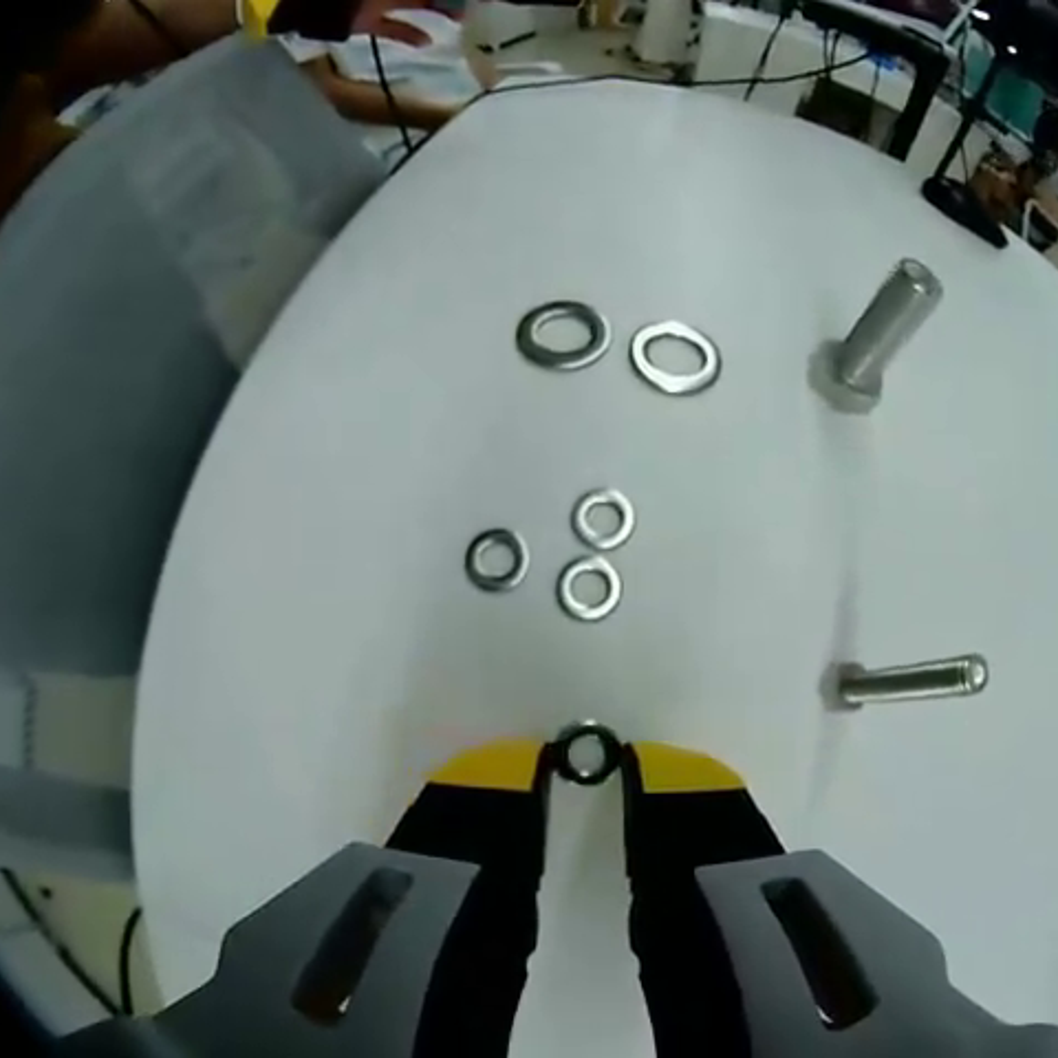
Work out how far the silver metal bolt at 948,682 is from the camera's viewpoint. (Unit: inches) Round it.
3
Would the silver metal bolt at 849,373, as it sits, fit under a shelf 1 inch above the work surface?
No
